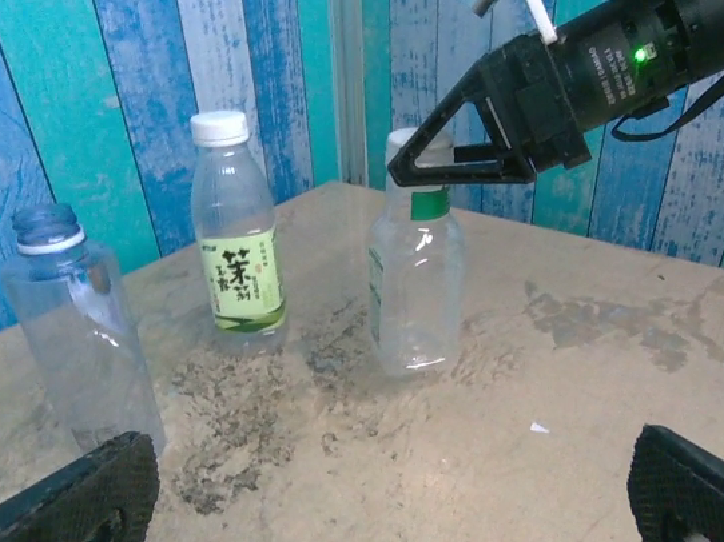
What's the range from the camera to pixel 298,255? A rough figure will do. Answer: Approximately 25 in
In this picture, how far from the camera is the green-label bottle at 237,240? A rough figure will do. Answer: Approximately 16 in
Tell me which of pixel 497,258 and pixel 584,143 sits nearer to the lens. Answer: Pixel 584,143
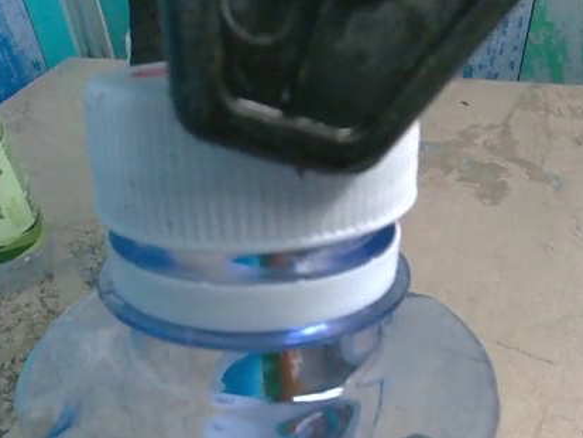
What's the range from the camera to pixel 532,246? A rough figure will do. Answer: Approximately 15 in
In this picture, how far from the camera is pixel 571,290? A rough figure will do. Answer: Approximately 14 in
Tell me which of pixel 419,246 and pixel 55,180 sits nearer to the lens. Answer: Pixel 419,246
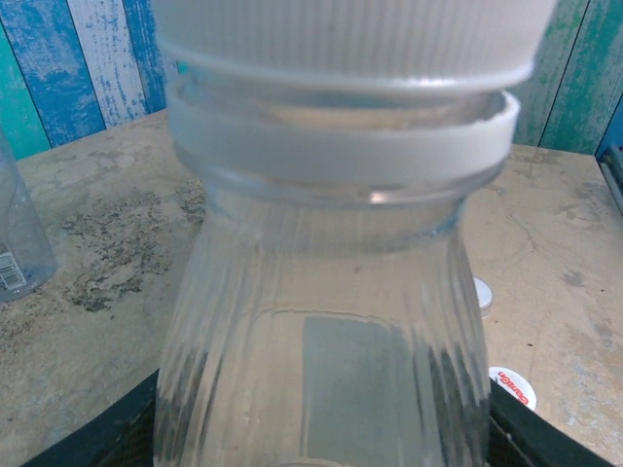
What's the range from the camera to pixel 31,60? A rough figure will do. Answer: Approximately 20 in
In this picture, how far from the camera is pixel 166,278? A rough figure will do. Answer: Approximately 12 in
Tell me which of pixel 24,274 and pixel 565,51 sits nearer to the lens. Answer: Pixel 24,274
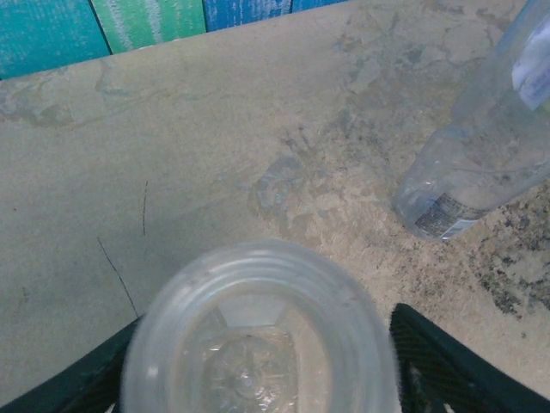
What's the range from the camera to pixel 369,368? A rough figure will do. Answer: Approximately 4 in
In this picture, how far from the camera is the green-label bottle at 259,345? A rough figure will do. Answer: Approximately 4 in
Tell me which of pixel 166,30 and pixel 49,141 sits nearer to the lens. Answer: Pixel 49,141
